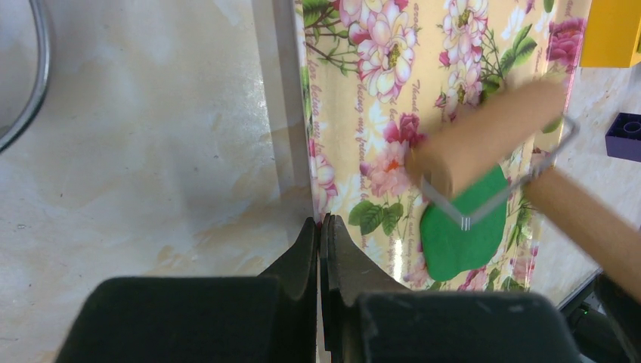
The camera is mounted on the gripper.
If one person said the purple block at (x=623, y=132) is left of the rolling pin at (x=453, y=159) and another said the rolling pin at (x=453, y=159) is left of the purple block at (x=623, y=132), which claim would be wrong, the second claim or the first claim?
the first claim
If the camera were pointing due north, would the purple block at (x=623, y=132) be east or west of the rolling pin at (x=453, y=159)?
east
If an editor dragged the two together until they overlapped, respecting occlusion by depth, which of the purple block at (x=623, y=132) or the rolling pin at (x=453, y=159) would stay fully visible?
the rolling pin
